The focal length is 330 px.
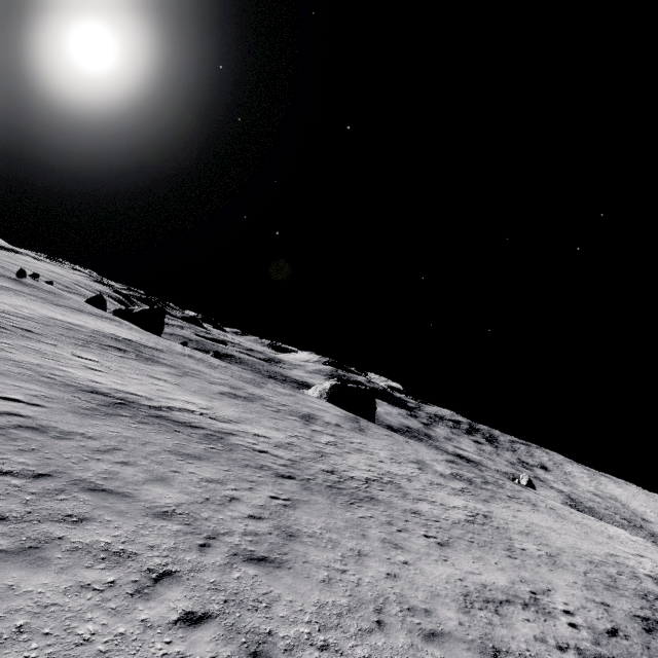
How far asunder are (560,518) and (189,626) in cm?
3324

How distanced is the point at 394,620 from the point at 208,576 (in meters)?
4.20

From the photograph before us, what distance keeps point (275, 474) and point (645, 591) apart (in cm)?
1954

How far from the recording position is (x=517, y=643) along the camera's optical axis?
817 cm

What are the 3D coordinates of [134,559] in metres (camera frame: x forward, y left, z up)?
(6.12, 3.62, -4.29)

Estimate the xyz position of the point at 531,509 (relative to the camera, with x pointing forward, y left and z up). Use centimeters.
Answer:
(2719, -1669, -1491)

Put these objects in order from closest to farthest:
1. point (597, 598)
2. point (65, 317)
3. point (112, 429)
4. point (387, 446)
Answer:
point (112, 429)
point (597, 598)
point (387, 446)
point (65, 317)

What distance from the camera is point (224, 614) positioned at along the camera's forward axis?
18.6 ft

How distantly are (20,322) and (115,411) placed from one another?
19503 millimetres

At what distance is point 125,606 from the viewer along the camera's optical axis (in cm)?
511

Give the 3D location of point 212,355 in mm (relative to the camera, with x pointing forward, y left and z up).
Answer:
(65625, 23276, -5229)

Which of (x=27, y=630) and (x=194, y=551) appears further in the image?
(x=194, y=551)

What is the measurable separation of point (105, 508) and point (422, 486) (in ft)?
63.5

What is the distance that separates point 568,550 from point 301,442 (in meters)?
16.6

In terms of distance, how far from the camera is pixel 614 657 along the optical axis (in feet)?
30.3

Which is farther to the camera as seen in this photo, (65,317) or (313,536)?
(65,317)

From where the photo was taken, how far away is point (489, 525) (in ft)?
60.2

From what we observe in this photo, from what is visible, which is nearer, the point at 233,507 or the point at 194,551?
the point at 194,551

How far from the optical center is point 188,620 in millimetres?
5281

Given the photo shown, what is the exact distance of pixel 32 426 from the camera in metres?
9.84

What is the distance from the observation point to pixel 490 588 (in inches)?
420

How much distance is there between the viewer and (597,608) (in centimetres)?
1238

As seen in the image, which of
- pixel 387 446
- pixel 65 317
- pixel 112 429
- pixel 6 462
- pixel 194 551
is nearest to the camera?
pixel 194 551
